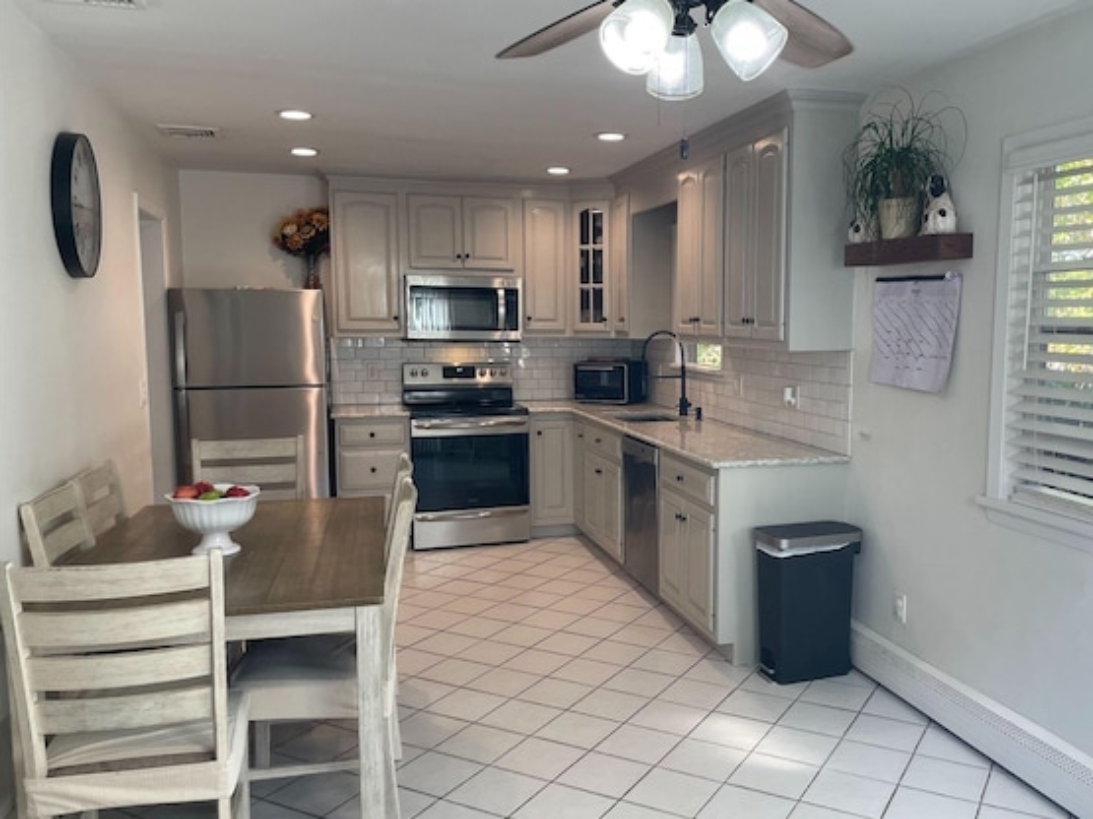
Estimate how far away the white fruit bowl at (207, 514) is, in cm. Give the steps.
Edge pixels: (165, 496), (259, 496)
True size ≈ 27.9 cm
Apparent size = 259 - 165 = 94 px
Focal length ≈ 890 px
Distance = focal length · true size / apparent size = 890 · 27.9 / 94 = 264.2 cm
